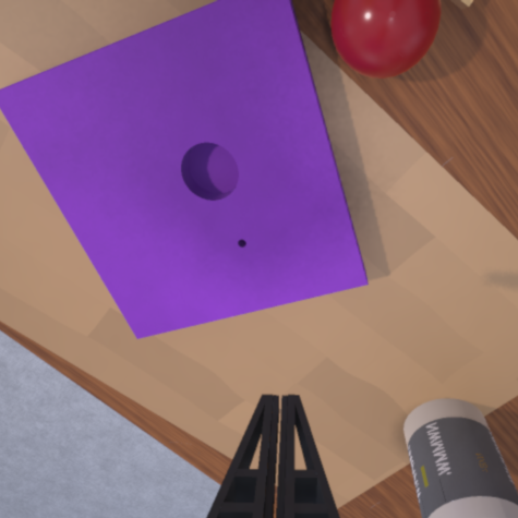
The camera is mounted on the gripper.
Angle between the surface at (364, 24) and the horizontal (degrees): 27°
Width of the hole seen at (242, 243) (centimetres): 0.4 cm
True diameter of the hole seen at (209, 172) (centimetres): 2.7 cm
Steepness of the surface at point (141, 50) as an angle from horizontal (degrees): 0°
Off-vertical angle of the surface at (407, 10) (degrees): 76°
